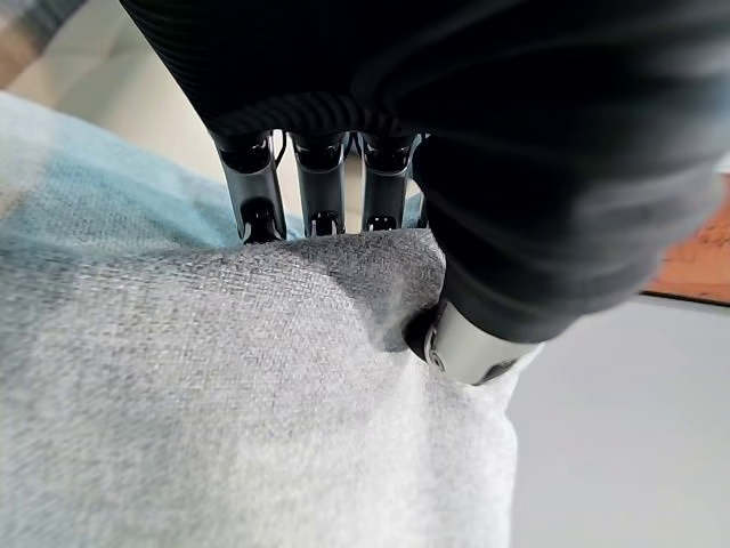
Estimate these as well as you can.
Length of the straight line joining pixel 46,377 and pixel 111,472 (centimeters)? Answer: 2.9 centimeters
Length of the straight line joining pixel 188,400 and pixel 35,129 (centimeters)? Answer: 13.5 centimeters
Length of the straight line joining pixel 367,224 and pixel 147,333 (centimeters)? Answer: 10.2 centimeters
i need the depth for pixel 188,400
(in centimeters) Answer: 9.6 centimeters
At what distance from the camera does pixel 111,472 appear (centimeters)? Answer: 9.2 centimeters
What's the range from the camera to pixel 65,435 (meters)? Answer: 0.089 meters
